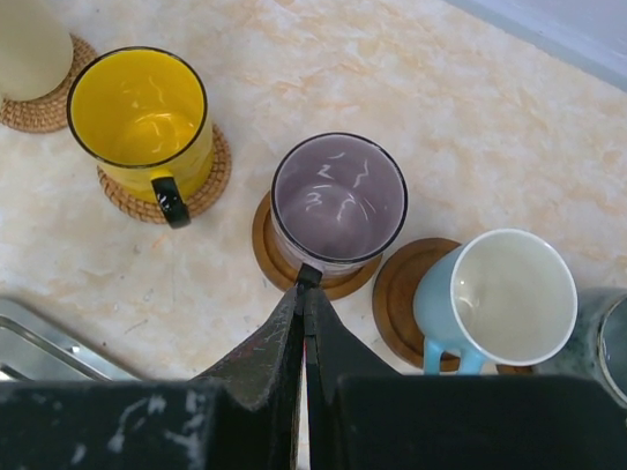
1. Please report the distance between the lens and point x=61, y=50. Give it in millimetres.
Point x=61, y=50 is at a depth of 350 mm.
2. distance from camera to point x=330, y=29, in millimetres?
The picture puts point x=330, y=29 at a depth of 434 mm.
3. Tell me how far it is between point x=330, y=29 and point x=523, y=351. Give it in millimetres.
The Euclidean distance from point x=330, y=29 to point x=523, y=351 measures 332 mm.
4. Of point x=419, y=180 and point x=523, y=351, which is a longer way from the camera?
When point x=419, y=180 and point x=523, y=351 are compared by camera distance, the farther is point x=419, y=180.
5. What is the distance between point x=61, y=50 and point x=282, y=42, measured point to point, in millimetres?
Between point x=61, y=50 and point x=282, y=42, the distance is 186 mm.
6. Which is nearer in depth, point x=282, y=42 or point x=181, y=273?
Between point x=282, y=42 and point x=181, y=273, the one that comes first in depth is point x=181, y=273.
